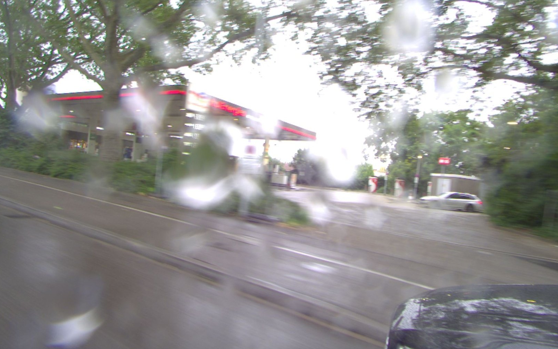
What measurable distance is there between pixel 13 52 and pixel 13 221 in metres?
28.1

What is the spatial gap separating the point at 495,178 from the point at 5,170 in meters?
27.1

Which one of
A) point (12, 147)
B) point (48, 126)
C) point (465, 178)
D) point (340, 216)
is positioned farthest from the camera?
point (465, 178)

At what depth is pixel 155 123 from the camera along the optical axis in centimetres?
3556

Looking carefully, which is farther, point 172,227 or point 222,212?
point 222,212

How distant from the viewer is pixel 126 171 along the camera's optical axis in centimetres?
1362

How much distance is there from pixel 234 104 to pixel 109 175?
12.2 meters

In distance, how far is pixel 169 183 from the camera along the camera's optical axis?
13.7m

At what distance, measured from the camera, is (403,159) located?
145ft

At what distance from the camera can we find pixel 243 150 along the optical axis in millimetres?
9716

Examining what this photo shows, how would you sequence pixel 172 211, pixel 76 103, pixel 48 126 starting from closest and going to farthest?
pixel 172 211 < pixel 48 126 < pixel 76 103

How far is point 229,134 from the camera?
36664mm

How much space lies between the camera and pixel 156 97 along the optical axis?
2187 centimetres

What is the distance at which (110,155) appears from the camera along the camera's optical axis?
54.4 ft

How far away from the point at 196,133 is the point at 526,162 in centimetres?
1711

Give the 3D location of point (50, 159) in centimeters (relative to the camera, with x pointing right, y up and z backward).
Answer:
(-1115, 71, -1713)

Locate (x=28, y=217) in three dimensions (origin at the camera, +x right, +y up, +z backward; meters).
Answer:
(-5.62, -0.93, -7.84)

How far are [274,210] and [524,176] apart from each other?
13.6m

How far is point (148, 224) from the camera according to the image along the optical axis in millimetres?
7570

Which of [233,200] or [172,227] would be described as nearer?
[172,227]

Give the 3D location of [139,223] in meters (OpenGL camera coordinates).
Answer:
(-3.12, -1.06, -7.72)

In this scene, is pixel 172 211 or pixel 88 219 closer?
pixel 88 219

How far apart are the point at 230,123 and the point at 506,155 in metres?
20.3
